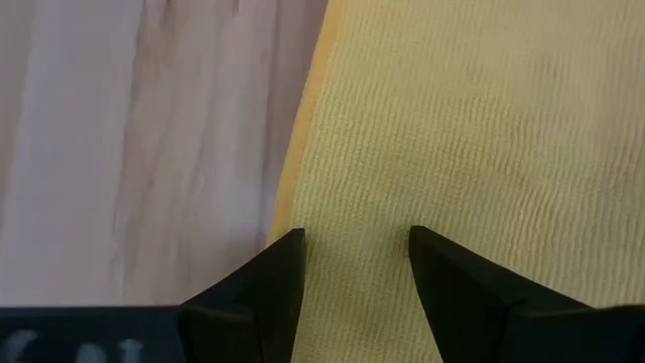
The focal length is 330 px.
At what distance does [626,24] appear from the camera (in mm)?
107

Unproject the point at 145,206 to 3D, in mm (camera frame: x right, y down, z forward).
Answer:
(-62, 7, 113)

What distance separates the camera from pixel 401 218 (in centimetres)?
11.0

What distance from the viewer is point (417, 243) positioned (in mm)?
97

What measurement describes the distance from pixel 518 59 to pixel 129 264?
0.490 ft

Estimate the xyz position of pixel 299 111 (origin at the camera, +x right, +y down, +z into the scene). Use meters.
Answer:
(-0.009, -0.025, 0.112)

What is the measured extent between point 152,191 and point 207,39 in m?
0.057

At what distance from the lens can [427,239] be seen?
0.093m

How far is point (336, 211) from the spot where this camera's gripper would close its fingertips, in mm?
12

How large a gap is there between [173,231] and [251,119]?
0.153 feet

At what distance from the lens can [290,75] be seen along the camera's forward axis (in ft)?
0.373

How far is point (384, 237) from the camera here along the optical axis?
0.110 m

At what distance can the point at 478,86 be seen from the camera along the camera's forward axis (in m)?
0.109

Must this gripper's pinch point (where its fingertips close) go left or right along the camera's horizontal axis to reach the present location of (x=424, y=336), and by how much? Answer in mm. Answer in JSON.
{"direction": "right", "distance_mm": 22}

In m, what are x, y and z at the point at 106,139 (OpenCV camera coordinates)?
(-0.078, -0.016, 0.116)

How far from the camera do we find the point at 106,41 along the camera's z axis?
0.393 feet

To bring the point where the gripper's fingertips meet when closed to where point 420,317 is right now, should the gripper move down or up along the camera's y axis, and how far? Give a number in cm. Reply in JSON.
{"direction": "down", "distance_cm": 2.4}

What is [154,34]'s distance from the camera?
0.119 meters

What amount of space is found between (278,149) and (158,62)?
2.19 inches

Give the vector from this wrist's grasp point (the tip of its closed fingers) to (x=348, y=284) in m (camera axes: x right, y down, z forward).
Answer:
(-0.002, 0.015, 0.000)

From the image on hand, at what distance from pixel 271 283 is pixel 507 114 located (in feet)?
0.304

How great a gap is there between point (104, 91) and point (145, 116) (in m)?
0.019
